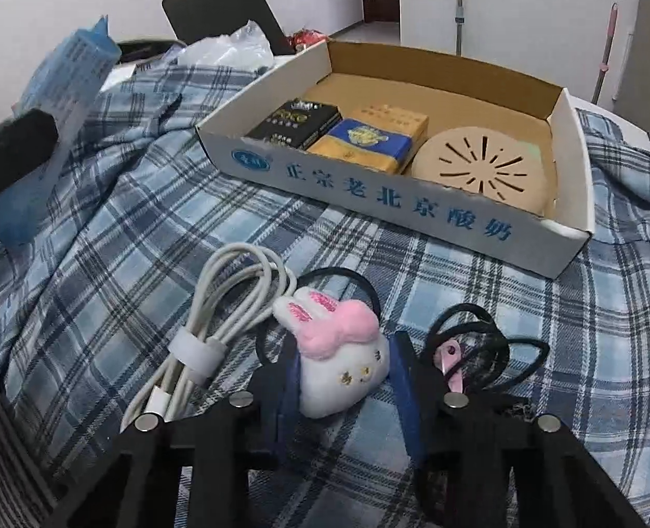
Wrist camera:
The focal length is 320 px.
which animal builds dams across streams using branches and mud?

beavers build dams out of branches and mud.

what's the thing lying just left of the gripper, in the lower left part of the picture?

it's a coiled white cable held together with a white strap.

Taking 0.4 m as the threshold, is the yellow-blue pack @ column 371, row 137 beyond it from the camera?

Nope

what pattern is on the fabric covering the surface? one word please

plaid

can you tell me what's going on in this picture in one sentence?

a black gripper is reaching toward a small white and pink bunny plush on checked fabric, with a coiled cable, a black cord and an open cardboard box holding a few items nearby.

